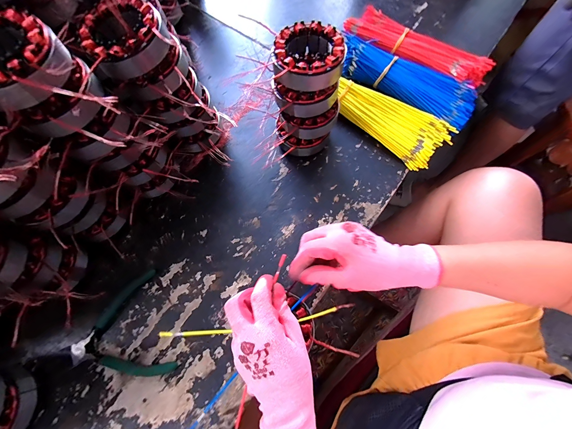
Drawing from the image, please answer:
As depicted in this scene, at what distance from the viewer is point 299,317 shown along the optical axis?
296 millimetres

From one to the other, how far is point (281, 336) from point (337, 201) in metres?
0.218

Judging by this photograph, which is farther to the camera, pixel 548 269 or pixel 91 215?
pixel 91 215

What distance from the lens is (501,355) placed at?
34.2 cm

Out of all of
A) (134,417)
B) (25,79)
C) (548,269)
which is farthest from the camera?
(134,417)

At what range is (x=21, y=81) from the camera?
0.199 metres

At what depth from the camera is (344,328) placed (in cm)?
83.4

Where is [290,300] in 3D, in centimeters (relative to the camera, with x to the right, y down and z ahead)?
(0.6, 10.4, 30.4)

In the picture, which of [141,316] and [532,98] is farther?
[532,98]

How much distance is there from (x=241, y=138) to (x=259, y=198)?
11.6cm

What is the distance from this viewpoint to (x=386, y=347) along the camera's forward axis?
447 millimetres

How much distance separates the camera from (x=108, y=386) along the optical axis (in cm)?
31.3

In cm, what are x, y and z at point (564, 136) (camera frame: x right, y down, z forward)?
(70.3, -19.8, 63.1)

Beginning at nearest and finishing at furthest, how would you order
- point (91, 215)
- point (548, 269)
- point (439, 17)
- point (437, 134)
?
point (548, 269) → point (91, 215) → point (437, 134) → point (439, 17)

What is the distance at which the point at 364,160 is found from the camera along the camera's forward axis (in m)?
0.411

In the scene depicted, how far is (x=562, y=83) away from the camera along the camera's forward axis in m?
0.493

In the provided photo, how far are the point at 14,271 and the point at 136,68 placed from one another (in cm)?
27.6

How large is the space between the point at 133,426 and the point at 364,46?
25.29 inches

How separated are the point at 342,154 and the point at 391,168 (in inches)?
3.17

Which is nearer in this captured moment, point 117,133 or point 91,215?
point 117,133

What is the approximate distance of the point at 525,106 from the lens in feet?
1.818

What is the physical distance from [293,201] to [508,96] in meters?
0.576

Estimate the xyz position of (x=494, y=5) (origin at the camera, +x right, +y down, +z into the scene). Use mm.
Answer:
(438, -438, 525)
